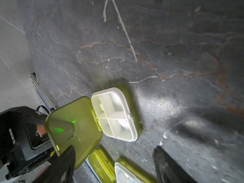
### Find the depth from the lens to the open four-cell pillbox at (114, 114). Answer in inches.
5.2

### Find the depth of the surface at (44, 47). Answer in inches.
9.8

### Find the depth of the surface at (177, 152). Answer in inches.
4.4

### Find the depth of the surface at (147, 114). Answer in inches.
4.7

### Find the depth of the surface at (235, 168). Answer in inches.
3.3

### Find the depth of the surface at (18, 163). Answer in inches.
5.3

